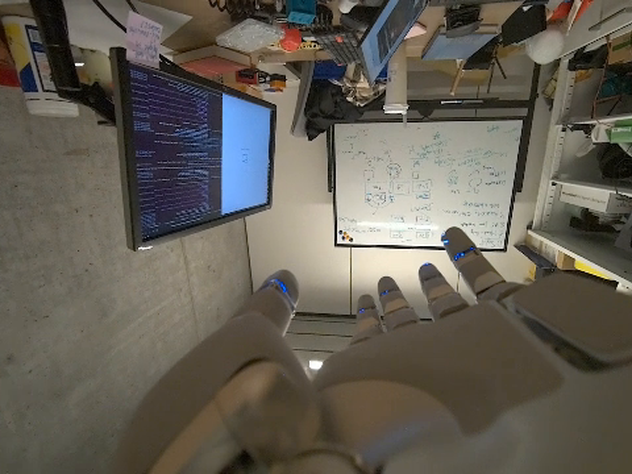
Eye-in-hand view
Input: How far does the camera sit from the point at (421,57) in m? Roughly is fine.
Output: Roughly 1.0 meters.
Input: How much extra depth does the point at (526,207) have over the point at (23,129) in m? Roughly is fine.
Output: By about 0.9 meters.
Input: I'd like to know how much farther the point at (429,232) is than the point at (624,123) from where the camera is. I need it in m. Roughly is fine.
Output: I'd say 0.7 meters.
